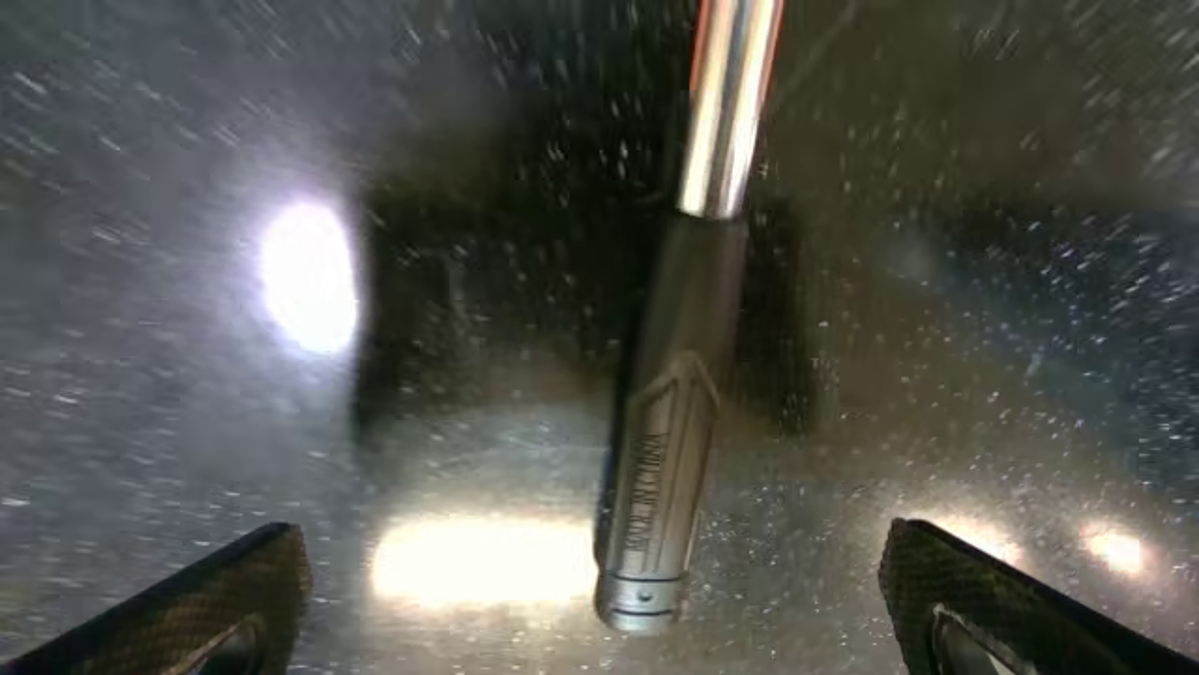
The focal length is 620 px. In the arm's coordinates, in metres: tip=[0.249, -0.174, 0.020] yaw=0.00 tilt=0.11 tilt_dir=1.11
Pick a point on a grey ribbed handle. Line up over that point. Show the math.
Grey ribbed handle: pixel (660, 441)
Going straight down, the gripper lands at: (594, 461)
Gap right in the image ≈ 0.011 m
Gap up in the image ≈ 0.009 m
Image right, in the arm's axes = (cos(yaw), sin(yaw)) = (cos(0.00), sin(0.00)) = (1.000, 0.000)
Image up, in the arm's axes = (-sin(yaw), cos(yaw)) = (0.000, 1.000)
Move = gap right * image right + gap up * image up = 0.011 * (1.000, 0.000) + 0.009 * (0.000, 1.000) = (0.011, 0.009) m
Goal = tip + move = (0.249, -0.174) + (0.011, 0.009) = (0.260, -0.165) m
Distance to move = sqrt(0.011^2 + 0.009^2) = 0.014 m
Lined up before moving (within 0.02 m)? 0.014 < 0.02, so yes
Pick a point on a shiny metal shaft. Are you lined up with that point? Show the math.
Shiny metal shaft: pixel (729, 94)
Going straight down, the gripper lands at: (594, 461)
Gap right in the image ≈ 0.018 m
Gap up in the image ≈ 0.066 m
Image right, in the arm's axes = (cos(yaw), sin(yaw)) = (cos(0.00), sin(0.00)) = (1.000, 0.000)
Image up, in the arm's axes = (-sin(yaw), cos(yaw)) = (0.000, 1.000)
Move = gap right * image right + gap up * image up = 0.018 * (1.000, 0.000) + 0.066 * (0.000, 1.000) = (0.018, 0.066) m
Goal = tip + move = (0.249, -0.174) + (0.018, 0.066) = (0.267, -0.108) m
Distance to move = sqrt(0.018^2 + 0.066^2) = 0.068 m
Lined up (within 0.02 m)? 0.068 >= 0.02, so no
